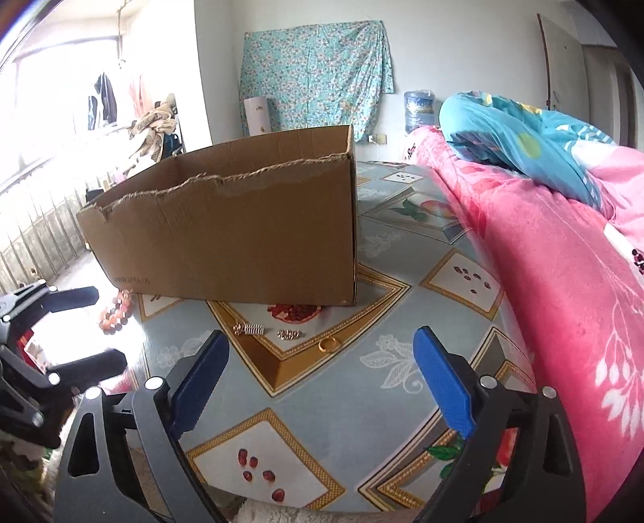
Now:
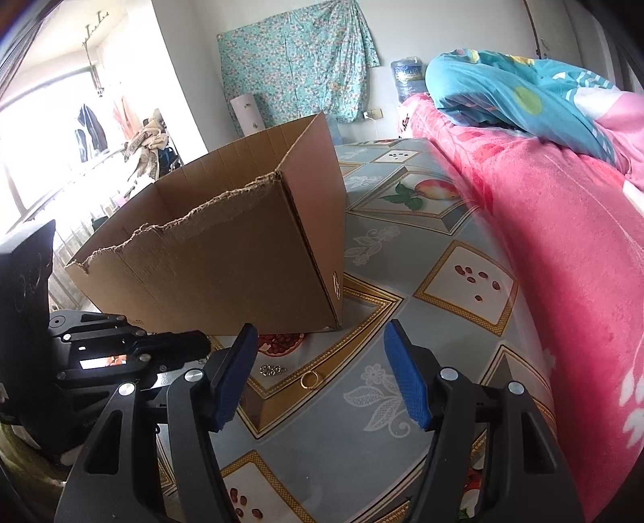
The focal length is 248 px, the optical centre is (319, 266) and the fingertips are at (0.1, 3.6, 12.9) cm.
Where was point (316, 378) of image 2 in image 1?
[333, 343]
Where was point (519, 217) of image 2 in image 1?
[507, 238]
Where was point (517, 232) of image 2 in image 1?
[505, 249]
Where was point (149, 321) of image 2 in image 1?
[161, 281]
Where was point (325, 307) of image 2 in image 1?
[348, 284]
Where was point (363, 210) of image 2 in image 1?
[373, 216]
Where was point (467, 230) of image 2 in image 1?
[464, 242]
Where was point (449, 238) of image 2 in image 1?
[449, 246]
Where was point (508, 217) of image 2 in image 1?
[497, 237]
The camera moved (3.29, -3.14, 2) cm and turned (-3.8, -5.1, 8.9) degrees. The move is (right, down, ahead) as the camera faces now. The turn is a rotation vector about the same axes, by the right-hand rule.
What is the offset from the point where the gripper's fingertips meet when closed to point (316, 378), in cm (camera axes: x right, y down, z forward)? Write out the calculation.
In image 1: (333, 343)
Lens distortion: too large to triangulate
Estimated depth ≈ 14.2 cm
Right of the camera ≈ -0.2 cm
Down from the camera ≈ 6.9 cm
From the fingertips = (right, down, depth) - fingertips = (-0.2, 6.9, 14.2) - (0.1, 3.6, 12.9) = (-0.3, 3.3, 1.3) cm
Between the fingers? no
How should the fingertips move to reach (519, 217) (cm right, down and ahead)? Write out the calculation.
In image 1: (507, 238)
Lens distortion: too large to triangulate
Estimated depth ≈ 17.5 cm
Right of the camera ≈ 18.9 cm
Down from the camera ≈ -4.6 cm
From the fingertips = (right, down, depth) - fingertips = (18.9, -4.6, 17.5) - (0.1, 3.6, 12.9) = (18.8, -8.2, 4.6) cm
Between the fingers? no
